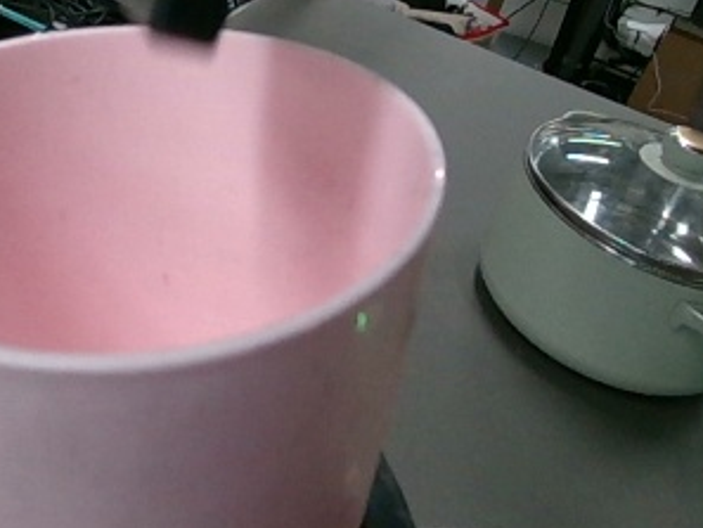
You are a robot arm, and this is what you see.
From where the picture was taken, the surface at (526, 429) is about 755 millimeters away.
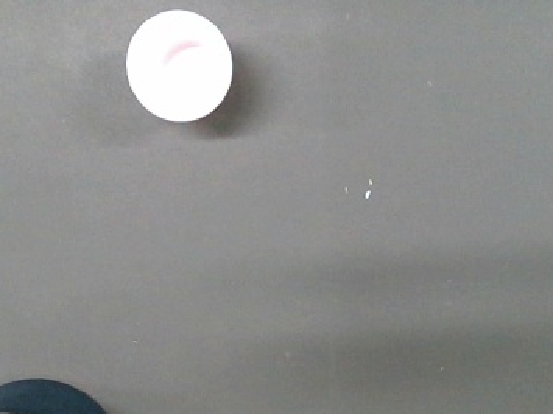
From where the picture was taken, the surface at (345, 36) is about 518 millimeters away.
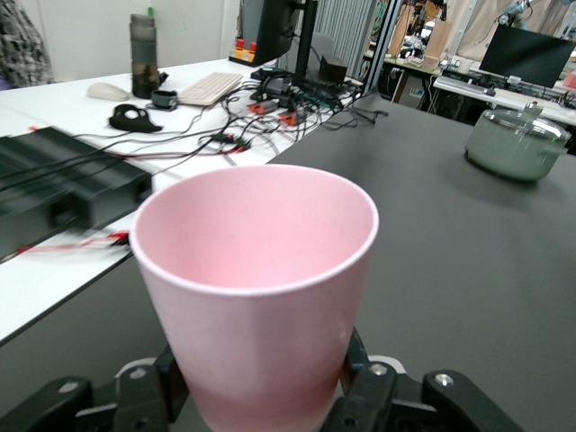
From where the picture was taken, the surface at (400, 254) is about 594 millimeters away.
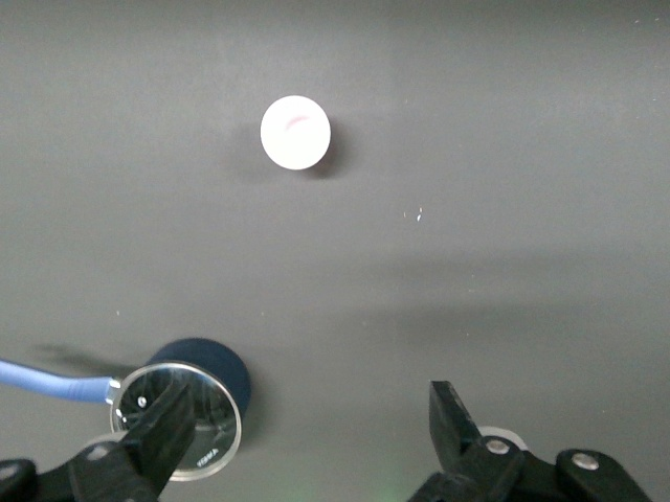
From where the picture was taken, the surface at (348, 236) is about 545 millimeters away.
